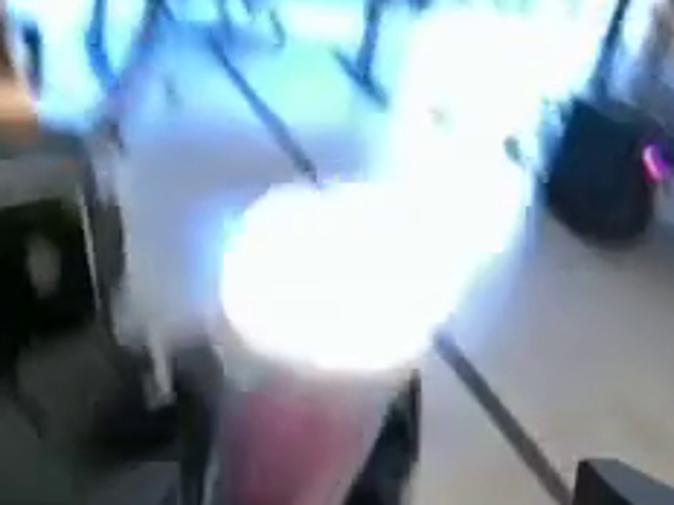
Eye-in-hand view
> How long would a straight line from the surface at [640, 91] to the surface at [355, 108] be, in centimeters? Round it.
About 132 cm.
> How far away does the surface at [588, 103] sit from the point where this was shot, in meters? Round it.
About 3.87 m.
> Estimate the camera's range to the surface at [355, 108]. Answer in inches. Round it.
About 185 in.
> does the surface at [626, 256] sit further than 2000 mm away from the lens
Yep.
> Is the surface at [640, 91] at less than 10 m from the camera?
Yep.
